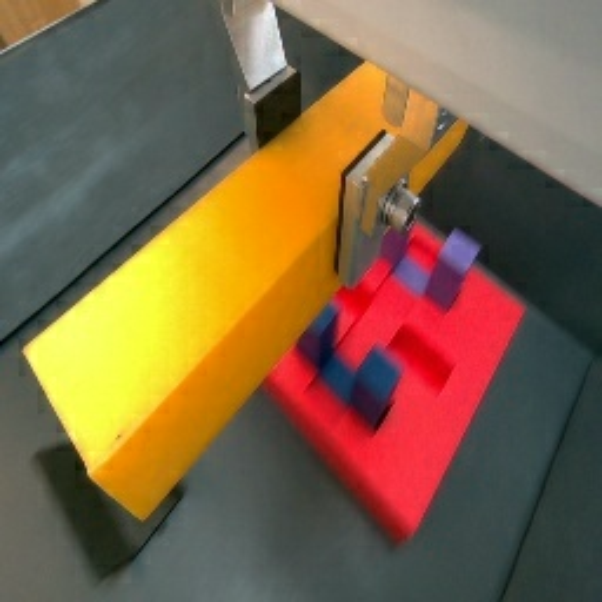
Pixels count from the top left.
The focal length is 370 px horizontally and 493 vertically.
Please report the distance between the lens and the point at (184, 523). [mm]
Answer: Close to 365 mm.
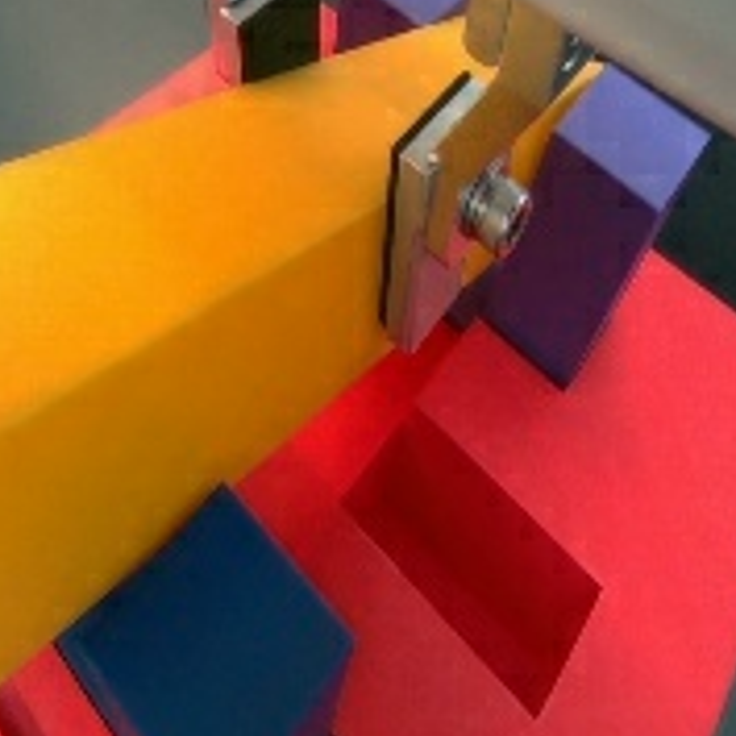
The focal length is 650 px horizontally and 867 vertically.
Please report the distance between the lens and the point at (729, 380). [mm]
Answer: Close to 210 mm.
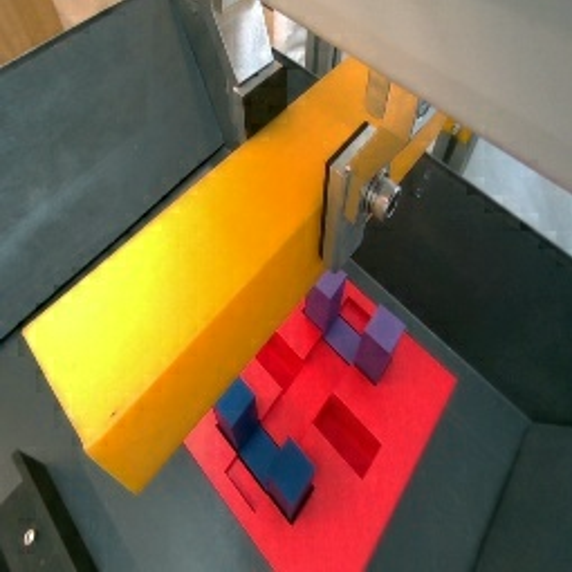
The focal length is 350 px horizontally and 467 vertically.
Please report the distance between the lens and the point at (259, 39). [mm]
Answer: Close to 135 mm.
